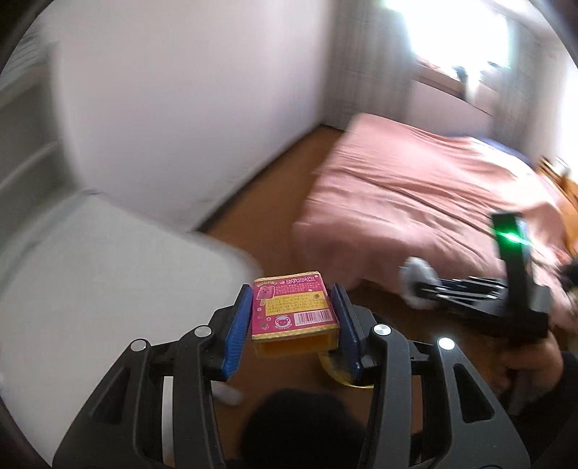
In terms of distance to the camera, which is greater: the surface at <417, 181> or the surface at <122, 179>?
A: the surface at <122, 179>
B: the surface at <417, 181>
B
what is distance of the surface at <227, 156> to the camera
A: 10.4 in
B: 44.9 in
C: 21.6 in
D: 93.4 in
B
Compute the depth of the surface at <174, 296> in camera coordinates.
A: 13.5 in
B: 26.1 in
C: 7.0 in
C
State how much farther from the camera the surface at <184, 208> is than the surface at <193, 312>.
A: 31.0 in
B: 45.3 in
A
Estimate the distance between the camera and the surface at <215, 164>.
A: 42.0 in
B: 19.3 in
A
